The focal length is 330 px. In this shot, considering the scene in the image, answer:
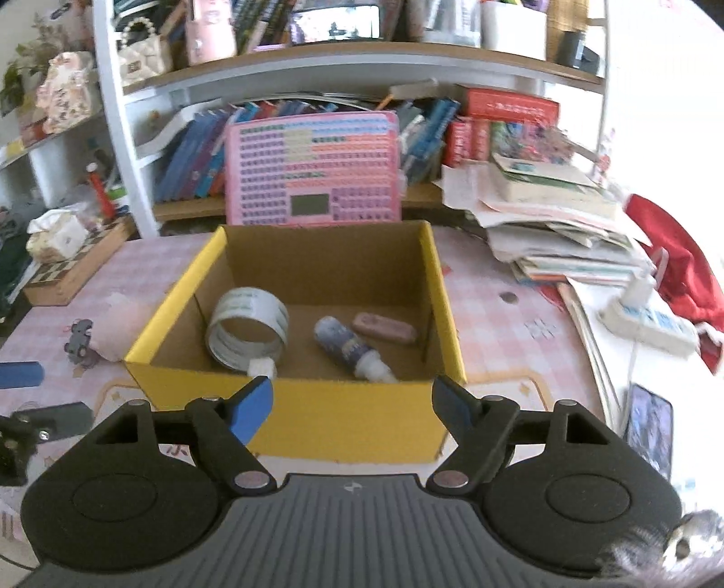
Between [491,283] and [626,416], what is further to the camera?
[491,283]

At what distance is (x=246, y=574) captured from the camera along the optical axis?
0.03m

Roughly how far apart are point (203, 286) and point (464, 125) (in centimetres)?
55.6

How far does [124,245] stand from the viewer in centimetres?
62.9

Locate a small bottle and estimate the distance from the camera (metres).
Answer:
[346, 348], 0.332 metres

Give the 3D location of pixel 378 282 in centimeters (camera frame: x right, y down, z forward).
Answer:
(3.4, -2.1, 40.3)

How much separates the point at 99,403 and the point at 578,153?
918 millimetres

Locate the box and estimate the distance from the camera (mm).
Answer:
[290,407], 214 mm

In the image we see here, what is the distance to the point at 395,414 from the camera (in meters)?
0.21

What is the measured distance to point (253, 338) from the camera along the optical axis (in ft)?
1.10

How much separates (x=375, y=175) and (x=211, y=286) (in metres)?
0.36

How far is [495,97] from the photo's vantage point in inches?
21.38

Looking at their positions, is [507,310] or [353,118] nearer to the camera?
[507,310]

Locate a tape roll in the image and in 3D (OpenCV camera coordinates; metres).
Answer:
[248,329], at (-0.102, 0.029, 0.328)

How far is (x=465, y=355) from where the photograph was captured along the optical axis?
35.8 centimetres

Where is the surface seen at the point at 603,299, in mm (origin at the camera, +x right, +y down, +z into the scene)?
(372, -1, 392)

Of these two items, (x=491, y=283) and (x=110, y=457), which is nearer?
(x=110, y=457)

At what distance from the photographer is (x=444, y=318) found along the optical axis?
0.24 metres

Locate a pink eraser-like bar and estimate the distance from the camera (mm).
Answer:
(383, 328), 375 mm

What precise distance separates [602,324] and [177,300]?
50.0 cm

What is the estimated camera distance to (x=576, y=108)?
629 millimetres
